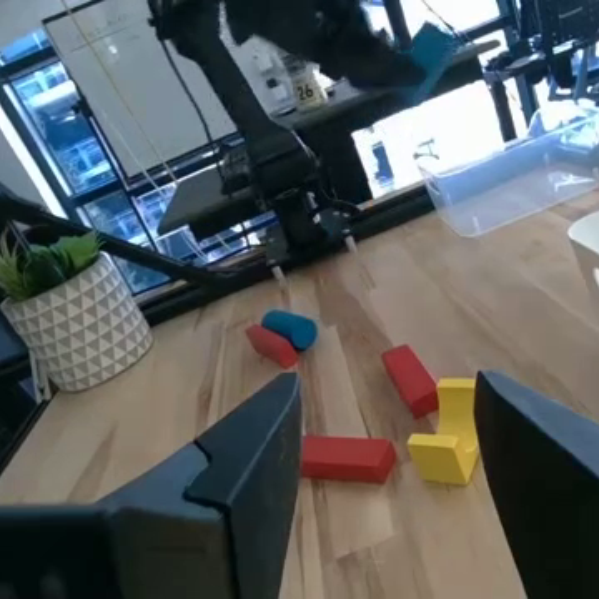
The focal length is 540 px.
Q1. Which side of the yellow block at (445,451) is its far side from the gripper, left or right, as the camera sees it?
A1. right

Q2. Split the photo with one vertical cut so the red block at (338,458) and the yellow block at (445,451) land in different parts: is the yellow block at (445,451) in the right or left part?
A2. right

